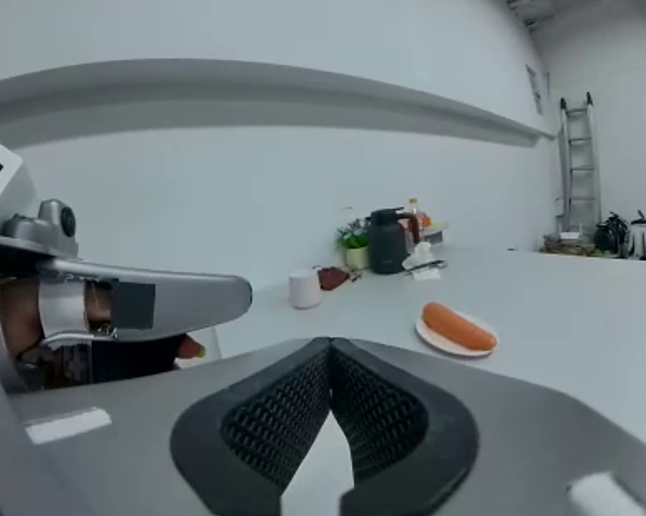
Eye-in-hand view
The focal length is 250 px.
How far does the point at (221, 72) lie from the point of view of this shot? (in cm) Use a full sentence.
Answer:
The point at (221, 72) appears at a camera distance of 61.3 centimeters.
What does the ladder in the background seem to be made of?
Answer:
The ladder seems to be made of metal.
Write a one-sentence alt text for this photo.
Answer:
A gripper's dark textured fingers face a white table with a plate, a white cup, a small plant and a dark jug, with a ladder in the background.
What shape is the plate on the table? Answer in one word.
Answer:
Round
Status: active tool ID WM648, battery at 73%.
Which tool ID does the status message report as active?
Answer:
The active tool ID is WM648.
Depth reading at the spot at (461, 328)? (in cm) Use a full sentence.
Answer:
Looking through the camera, the spot at (461, 328) is about 41.9 centimeters away.
